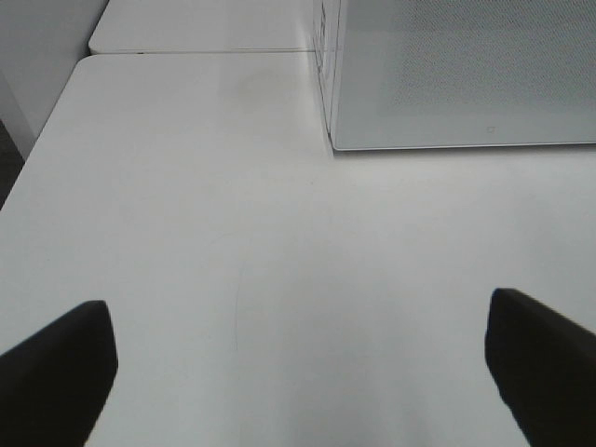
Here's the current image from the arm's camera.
shallower of the spot at pixel (57, 163) and the spot at pixel (285, 413):
The spot at pixel (285, 413).
z offset the spot at pixel (77, 79) from the spot at pixel (322, 22):
92mm.
depth reading for the spot at pixel (358, 192):
512mm.
